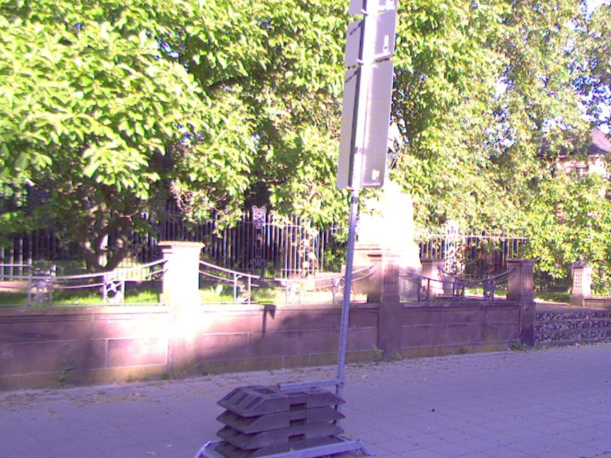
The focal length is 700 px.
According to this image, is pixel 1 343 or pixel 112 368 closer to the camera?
pixel 1 343

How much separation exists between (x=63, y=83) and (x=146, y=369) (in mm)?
3111

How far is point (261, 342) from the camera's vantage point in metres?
8.70

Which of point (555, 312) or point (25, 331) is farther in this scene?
point (555, 312)

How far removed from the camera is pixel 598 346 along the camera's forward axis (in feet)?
37.8

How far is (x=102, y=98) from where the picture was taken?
6.26 m

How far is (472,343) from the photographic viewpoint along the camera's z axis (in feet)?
34.9

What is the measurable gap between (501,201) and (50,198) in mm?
28152

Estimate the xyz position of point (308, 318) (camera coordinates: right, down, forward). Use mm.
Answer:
(57, 1092, 8923)

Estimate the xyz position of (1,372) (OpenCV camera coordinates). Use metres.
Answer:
(-2.88, 1.34, 7.21)

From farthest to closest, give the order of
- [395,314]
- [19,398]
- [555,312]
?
1. [555,312]
2. [395,314]
3. [19,398]

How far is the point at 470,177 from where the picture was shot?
34.7 meters

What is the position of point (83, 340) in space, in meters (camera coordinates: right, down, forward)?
(-2.25, 1.12, 7.61)

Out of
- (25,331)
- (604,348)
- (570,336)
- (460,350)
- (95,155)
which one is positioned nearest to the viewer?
(95,155)

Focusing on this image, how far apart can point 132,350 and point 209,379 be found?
87cm

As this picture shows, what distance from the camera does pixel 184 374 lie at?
8.07 meters

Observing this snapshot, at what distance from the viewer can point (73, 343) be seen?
7.54m

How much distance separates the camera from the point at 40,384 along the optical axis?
24.2 feet

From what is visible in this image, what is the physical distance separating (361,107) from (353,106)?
0.56ft

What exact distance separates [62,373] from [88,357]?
0.29 metres

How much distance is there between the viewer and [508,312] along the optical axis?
11081 mm

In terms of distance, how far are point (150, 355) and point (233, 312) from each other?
1036 mm

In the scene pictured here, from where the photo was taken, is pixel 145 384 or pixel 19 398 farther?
pixel 145 384
